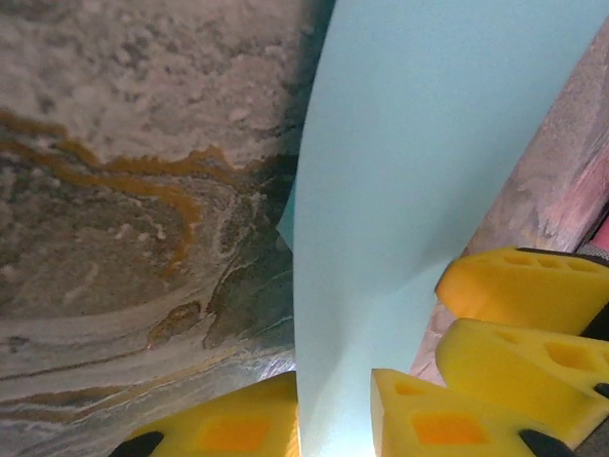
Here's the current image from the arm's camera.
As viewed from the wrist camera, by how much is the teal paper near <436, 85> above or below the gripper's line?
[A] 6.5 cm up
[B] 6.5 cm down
A
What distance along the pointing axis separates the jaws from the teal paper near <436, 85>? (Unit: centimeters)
1.7 cm
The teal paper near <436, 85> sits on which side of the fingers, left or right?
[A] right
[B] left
A
